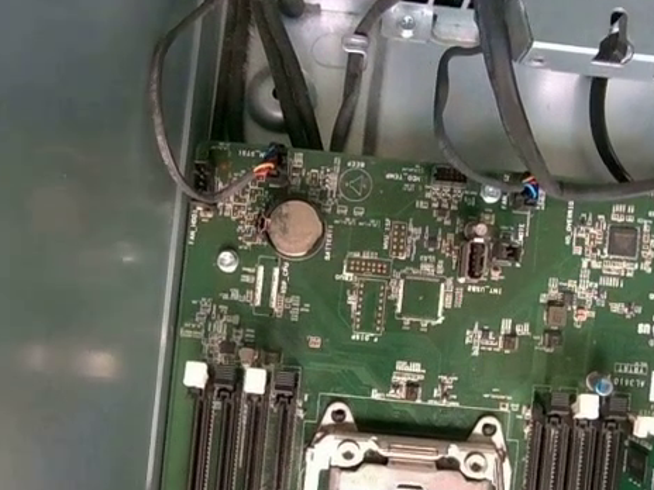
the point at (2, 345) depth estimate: 0.11 m
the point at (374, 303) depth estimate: 0.20 m
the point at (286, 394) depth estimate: 0.19 m
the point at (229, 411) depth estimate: 0.20 m
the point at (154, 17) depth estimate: 0.17 m
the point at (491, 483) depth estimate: 0.19 m
